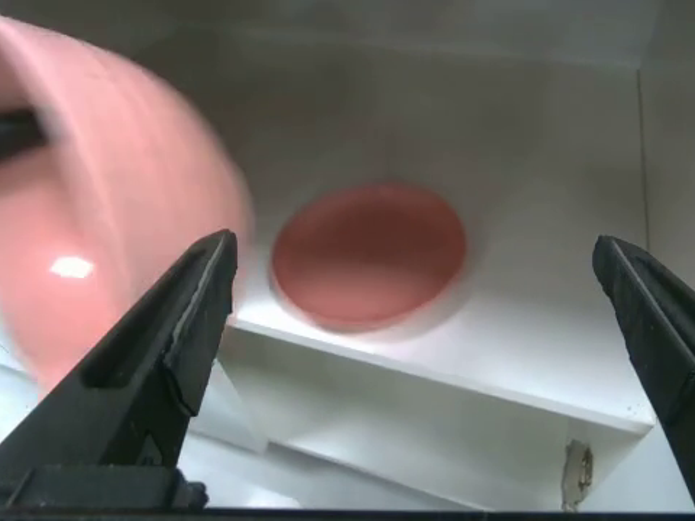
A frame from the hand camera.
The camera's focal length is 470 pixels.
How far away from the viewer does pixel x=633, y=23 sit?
Estimated at 0.575 m.
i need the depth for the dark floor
The camera can't see the dark floor from here.
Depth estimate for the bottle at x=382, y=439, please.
I can't see the bottle here.
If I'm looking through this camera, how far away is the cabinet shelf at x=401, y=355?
Looks like 0.375 m.
